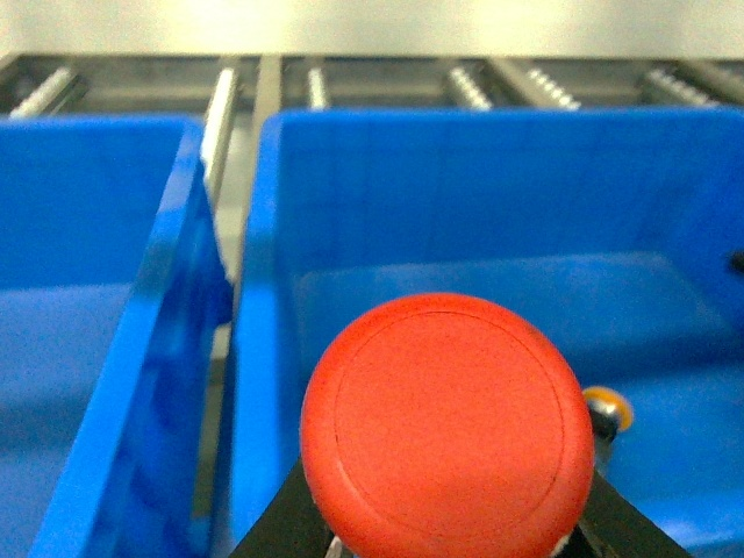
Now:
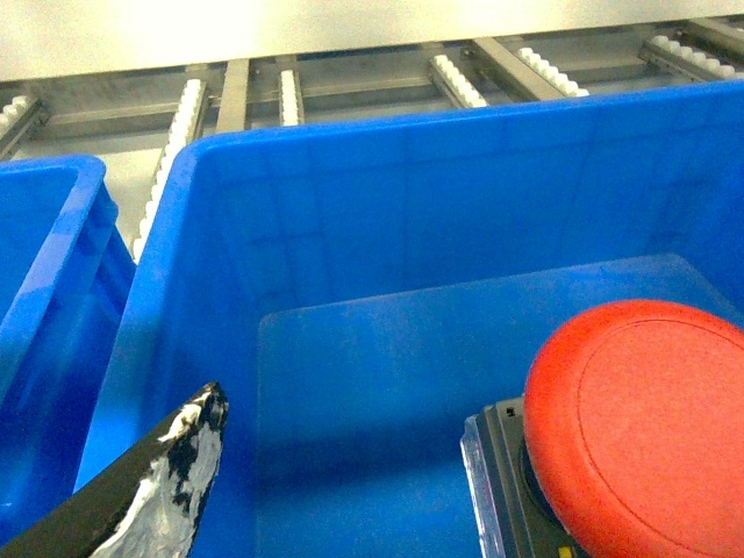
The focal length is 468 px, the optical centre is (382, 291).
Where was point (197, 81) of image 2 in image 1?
[229, 72]
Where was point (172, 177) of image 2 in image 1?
[265, 138]
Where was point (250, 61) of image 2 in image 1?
[282, 57]
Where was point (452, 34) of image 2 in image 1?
[468, 51]
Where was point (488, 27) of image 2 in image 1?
[501, 48]
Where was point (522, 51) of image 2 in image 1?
[532, 72]
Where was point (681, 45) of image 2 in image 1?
[674, 80]
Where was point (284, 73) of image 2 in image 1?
[312, 71]
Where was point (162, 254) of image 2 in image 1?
[267, 192]
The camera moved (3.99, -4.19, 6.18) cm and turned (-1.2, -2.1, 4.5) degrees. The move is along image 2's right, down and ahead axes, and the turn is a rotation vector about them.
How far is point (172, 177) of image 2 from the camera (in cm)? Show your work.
In image 1: (265, 138)
Lens distortion: small
Corrected for the turn = (265, 138) rotated by (1.2, 2.1, -4.5) degrees = (270, 137)
Disparity in x = 270 − 172 = 98 px
Pixels from centre = 270 − 382 = -112 px
Depth = (focal length × move right − pixels from centre × move ahead) / disparity = (468 × 3.99 − (-112) × 6.18) / 98 = (1867.32 − (-692.16)) / 98 = 2559.48 / 98 = 26.1 cm
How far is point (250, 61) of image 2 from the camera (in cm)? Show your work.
In image 1: (282, 57)
Lens distortion: small
Corrected for the turn = (282, 57) rotated by (1.2, 2.1, -4.5) degrees = (280, 54)
Disparity in x = 280 − 250 = 30 px
Pixels from centre = 280 − 382 = -102 px
Depth = (focal length × move right − pixels from centre × move ahead) / disparity = (468 × 3.99 − (-102) × 6.18) / 30 = (1867.32 − (-630.36)) / 30 = 2497.68 / 30 = 83.3 cm
